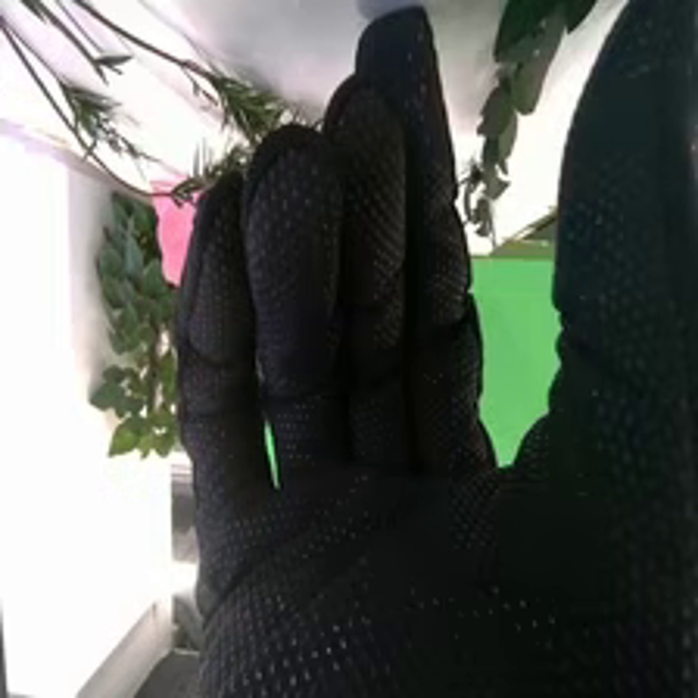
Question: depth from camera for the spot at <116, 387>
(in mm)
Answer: 2440

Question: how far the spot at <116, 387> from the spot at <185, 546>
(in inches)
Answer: 42.4

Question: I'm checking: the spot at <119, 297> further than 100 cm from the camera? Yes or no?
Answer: yes

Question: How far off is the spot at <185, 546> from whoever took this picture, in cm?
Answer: 310.0

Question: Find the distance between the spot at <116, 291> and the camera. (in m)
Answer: 2.441

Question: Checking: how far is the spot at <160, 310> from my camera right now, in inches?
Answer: 98.6

